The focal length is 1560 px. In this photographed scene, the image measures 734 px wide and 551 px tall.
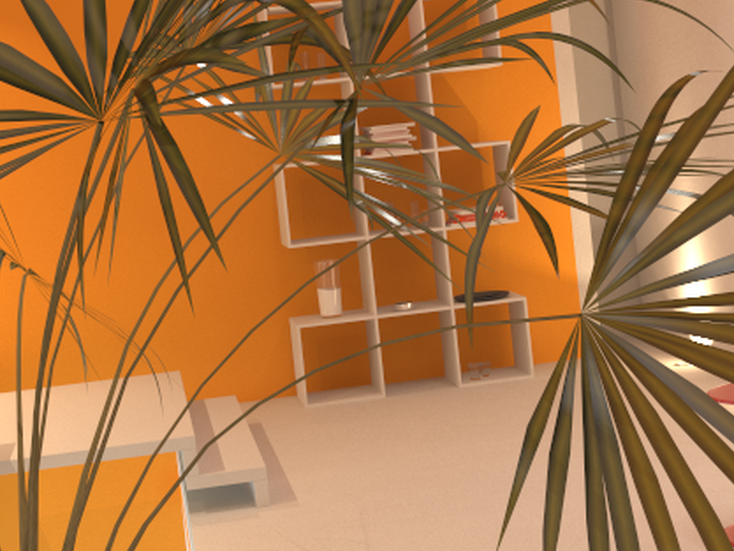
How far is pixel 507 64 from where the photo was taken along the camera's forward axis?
8.26 m

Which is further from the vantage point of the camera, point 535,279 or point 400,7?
point 535,279

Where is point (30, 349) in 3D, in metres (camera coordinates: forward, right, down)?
(8.01, -1.71, 0.37)

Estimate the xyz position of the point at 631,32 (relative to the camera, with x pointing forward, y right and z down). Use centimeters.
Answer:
(838, 143, -132)

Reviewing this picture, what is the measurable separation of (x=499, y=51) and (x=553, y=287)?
136cm

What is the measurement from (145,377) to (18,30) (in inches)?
75.7

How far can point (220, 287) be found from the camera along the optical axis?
8.14 metres

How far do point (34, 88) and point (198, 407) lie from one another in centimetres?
540

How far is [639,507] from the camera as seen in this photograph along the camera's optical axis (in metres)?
5.35

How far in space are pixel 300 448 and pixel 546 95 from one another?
254 cm

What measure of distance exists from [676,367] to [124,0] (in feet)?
11.1

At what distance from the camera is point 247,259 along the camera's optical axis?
8.14 meters

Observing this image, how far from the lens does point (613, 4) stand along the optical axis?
8.61 metres

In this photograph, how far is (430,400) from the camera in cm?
770

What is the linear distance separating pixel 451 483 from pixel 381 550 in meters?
0.86

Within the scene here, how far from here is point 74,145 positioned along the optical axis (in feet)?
26.1

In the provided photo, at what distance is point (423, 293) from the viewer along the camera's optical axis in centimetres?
830

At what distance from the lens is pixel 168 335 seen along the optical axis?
8118 mm

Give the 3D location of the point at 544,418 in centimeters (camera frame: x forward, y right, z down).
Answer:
(207, 23, 19)
